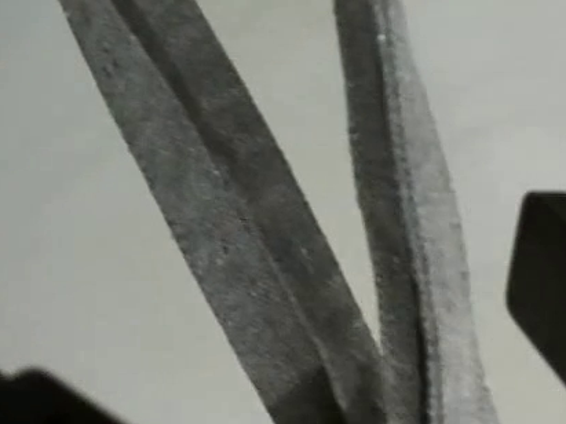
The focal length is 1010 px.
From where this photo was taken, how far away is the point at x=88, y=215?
Approx. 85.9 cm.
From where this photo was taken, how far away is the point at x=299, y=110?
Approx. 72.8 cm.
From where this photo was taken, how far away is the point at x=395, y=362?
Approx. 24.2 cm.
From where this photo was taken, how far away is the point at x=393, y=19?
Approx. 23.6 cm.
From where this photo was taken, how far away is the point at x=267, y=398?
Approx. 27.8 cm.
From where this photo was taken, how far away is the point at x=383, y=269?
Approx. 24.2 cm.
